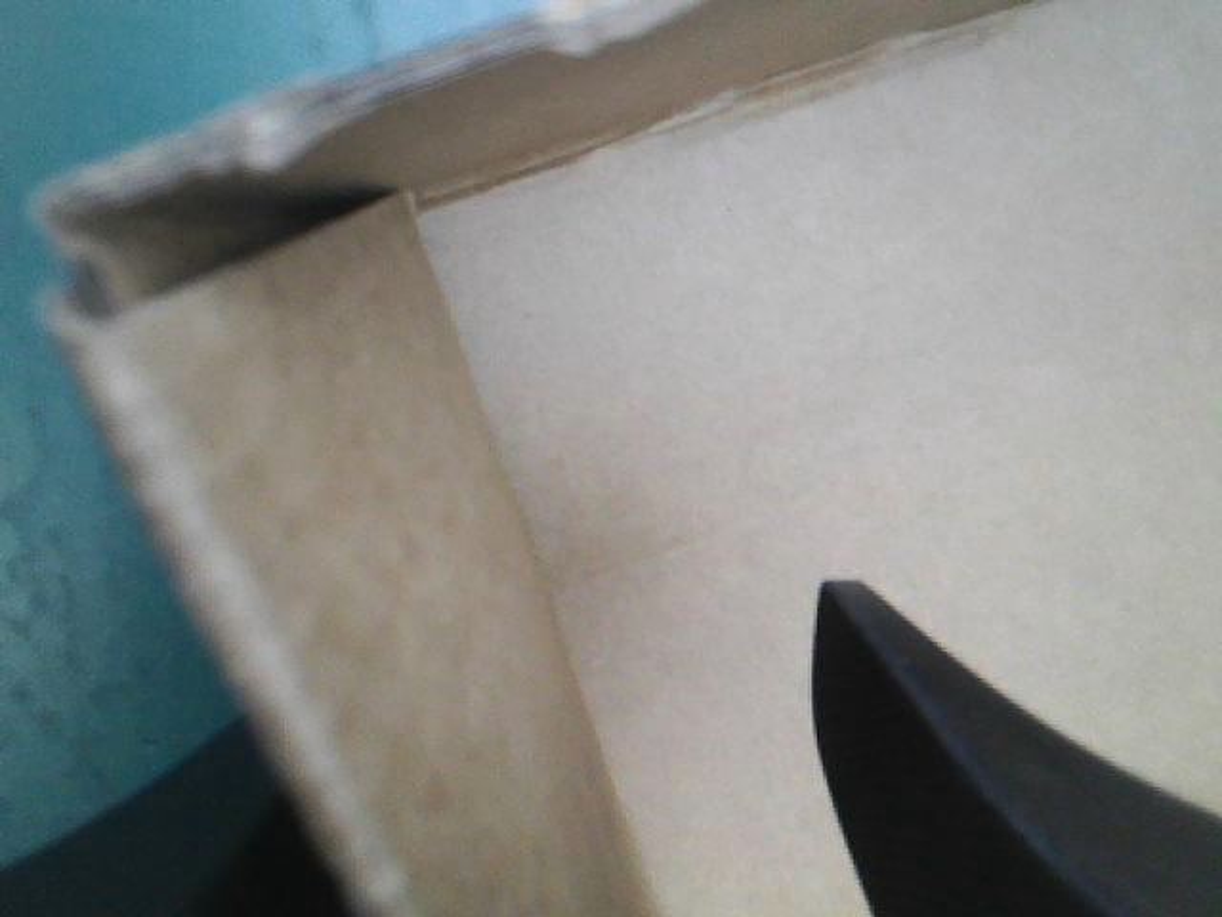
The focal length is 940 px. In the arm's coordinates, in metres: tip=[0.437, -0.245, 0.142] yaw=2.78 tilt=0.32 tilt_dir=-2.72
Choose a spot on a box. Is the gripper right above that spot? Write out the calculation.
Box: pixel (510, 358)
Spot straight below the gripper: (537, 532)
Offset right in the image: about -0.004 m
Offset up in the image: about 0.034 m
Image right, in the arm's axes = (cos(yaw), sin(yaw)) = (cos(2.78), sin(2.78)) = (-0.935, 0.354)
Image up, in the arm's axes = (-sin(yaw), cos(yaw)) = (-0.354, -0.935)
Move = offset right * image right + offset up * image up = -0.004 * (-0.935, 0.354) + 0.034 * (-0.354, -0.935) = (-0.008, -0.033) m
Goal = tip + move = (0.437, -0.245) + (-0.008, -0.033) = (0.429, -0.278) m
Length of the move = sqrt((-0.008)^2 + (-0.033)^2) = 0.034 m
Lined up (within 0.02 m)? 0.034 >= 0.02, so no
